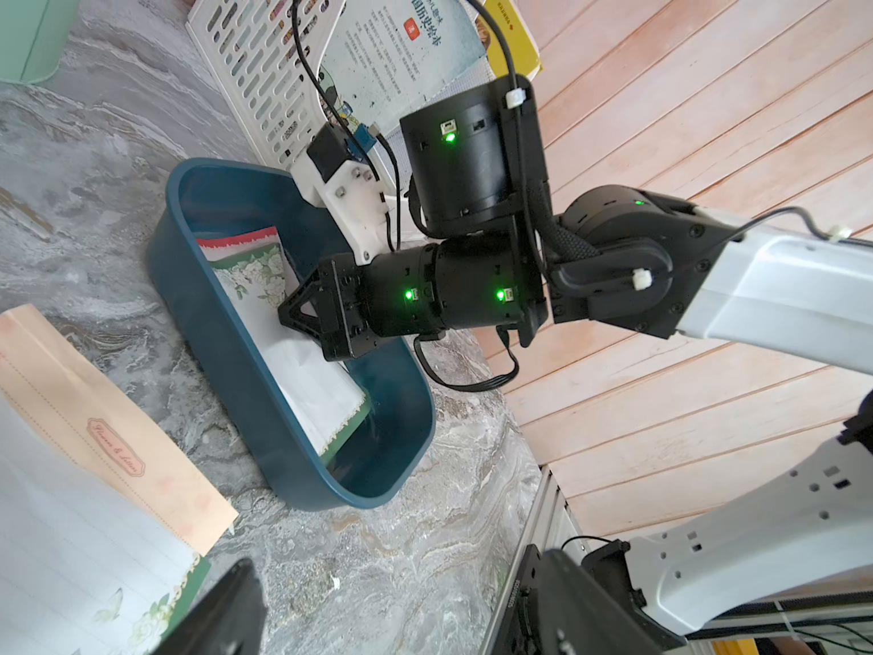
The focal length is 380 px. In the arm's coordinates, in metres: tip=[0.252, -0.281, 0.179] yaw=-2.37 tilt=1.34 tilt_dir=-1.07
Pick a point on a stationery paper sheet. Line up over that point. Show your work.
Stationery paper sheet: pixel (24, 578)
Spot straight below the gripper: (135, 644)
Offset right in the image ≈ -0.054 m
Offset up in the image ≈ 0.012 m
Image right, in the arm's axes = (cos(yaw), sin(yaw)) = (cos(-2.37), sin(-2.37)) = (-0.717, -0.697)
Image up, in the arm's axes = (-sin(yaw), cos(yaw)) = (0.697, -0.717)
Move = offset right × image right + offset up × image up = -0.054 × (-0.717, -0.697) + 0.012 × (0.697, -0.717) = (0.047, 0.029) m
Goal = tip + move = (0.252, -0.281) + (0.047, 0.029) = (0.299, -0.252) m
Distance to move = √(0.047² + 0.029²) = 0.055 m
Lined up already (within 0.02 m)? 0.055 ≥ 0.02, so no
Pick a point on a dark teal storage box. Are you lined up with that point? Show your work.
Dark teal storage box: pixel (226, 198)
Spot straight below the gripper: (135, 644)
Offset right in the image ≈ -0.063 m (measured parallel to the ground, though from here the point appears right of the landing spot)
Offset up in the image ≈ 0.242 m
Image right, in the arm's axes = (cos(yaw), sin(yaw)) = (cos(-2.37), sin(-2.37)) = (-0.717, -0.697)
Image up, in the arm's axes = (-sin(yaw), cos(yaw)) = (0.697, -0.717)
Move = offset right × image right + offset up × image up = -0.063 × (-0.717, -0.697) + 0.242 × (0.697, -0.717) = (0.214, -0.130) m
Goal = tip + move = (0.252, -0.281) + (0.214, -0.130) = (0.466, -0.411) m
Distance to move = √(0.214² + (-0.130)²) = 0.250 m
Lined up (within 0.02 m)? 0.250 ≥ 0.02, so no
